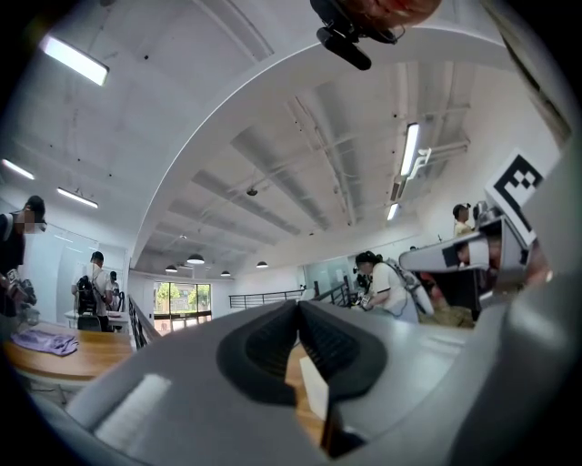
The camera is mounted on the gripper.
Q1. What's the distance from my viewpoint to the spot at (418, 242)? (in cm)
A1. From the viewpoint of this photo, the spot at (418, 242) is 436.9 cm away.

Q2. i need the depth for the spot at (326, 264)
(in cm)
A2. From the lens, the spot at (326, 264) is about 696.6 cm away.

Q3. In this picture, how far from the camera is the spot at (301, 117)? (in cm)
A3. Relative to the camera, the spot at (301, 117) sits at a depth of 169.9 cm.

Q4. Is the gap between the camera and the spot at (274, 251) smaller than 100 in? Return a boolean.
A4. false

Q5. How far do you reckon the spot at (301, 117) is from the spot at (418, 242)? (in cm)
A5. A string stretched from the spot at (301, 117) to the spot at (418, 242) would measure 596.0 cm.

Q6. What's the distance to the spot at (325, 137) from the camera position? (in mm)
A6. The estimated depth of the spot at (325, 137) from the camera is 2060 mm.

